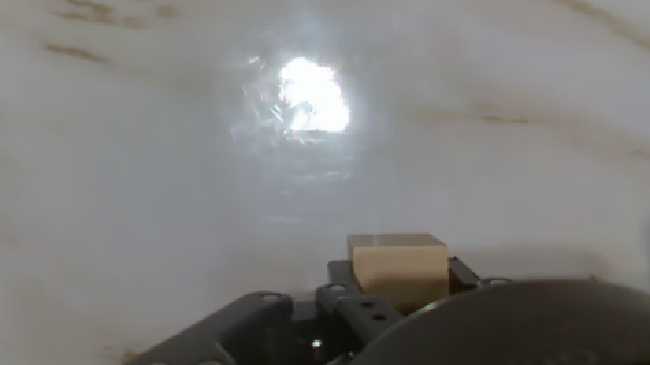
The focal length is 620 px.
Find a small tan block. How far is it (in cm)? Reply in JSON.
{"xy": [400, 260], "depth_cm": 16.7}
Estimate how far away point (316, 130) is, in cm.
24.7
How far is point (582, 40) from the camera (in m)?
0.241
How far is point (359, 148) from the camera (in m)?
0.245
